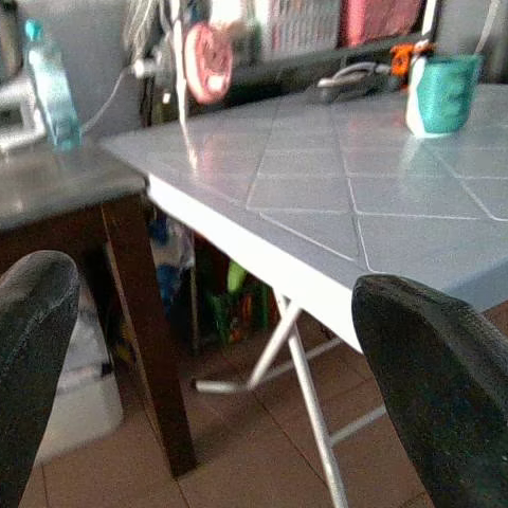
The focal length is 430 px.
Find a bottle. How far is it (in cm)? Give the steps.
Pixel: (42, 53)
Edge pixels: (35, 88), (67, 79)
Apparent size = sqrt((67 - 35)^2 + (88 - 79)^2) = 33 px
True size ≈ 6.3 cm
Depth = focal length * true size / apparent size = 430 * 6.3 / 33 = 82.1 cm
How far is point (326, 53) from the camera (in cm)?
103.9
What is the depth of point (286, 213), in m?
0.423
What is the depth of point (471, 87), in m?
0.539
